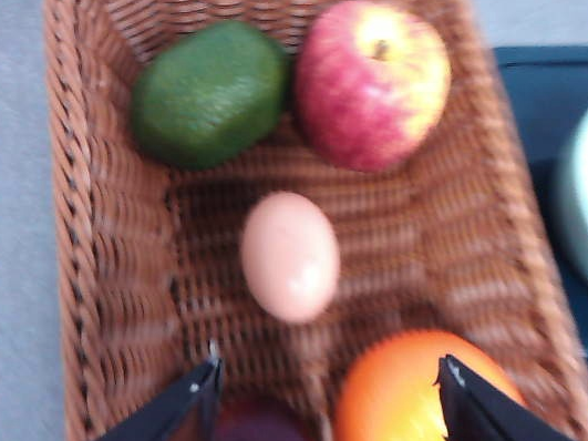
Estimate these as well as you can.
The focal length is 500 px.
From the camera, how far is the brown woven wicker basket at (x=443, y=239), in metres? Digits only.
0.260

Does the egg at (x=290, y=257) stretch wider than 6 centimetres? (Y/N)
N

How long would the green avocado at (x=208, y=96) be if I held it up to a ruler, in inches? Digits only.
3.1

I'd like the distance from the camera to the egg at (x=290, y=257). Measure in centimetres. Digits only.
21.5

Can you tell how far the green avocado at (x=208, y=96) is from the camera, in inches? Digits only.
8.4

